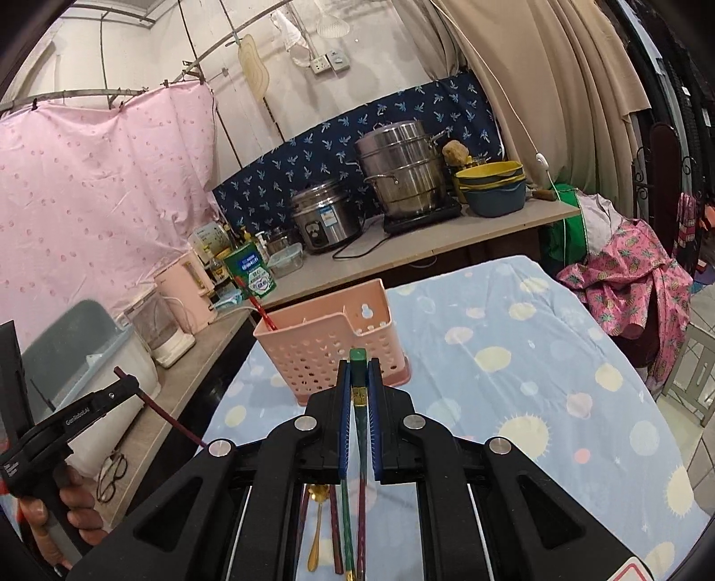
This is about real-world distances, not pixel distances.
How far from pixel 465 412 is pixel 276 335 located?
259 millimetres

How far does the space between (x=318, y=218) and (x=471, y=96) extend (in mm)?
862

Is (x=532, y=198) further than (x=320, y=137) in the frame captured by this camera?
No

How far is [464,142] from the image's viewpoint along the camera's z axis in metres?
0.982

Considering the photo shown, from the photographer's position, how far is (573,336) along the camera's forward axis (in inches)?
12.40

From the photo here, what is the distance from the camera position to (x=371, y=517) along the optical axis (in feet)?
0.744

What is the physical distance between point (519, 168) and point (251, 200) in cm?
122.6

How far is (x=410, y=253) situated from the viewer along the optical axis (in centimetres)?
75.1

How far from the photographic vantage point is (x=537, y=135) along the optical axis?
0.825 m

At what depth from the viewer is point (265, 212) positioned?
1334 mm

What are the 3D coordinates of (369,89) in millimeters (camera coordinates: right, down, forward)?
(50, -1019, 1054)

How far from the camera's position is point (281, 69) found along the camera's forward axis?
1.009 m

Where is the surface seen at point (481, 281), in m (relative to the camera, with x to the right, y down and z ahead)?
(0.255, -0.040, 0.543)

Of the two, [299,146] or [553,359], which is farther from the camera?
[299,146]

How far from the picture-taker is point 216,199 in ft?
4.254

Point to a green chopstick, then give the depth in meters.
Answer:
[359,358], 0.121 meters

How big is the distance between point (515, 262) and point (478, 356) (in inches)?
11.94

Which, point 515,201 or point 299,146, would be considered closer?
point 515,201
